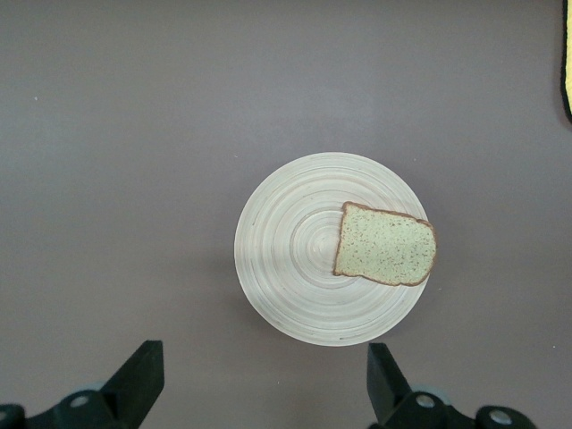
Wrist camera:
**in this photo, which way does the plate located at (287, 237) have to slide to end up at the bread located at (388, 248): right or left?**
right

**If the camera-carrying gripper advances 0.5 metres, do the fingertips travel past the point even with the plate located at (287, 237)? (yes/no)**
Yes

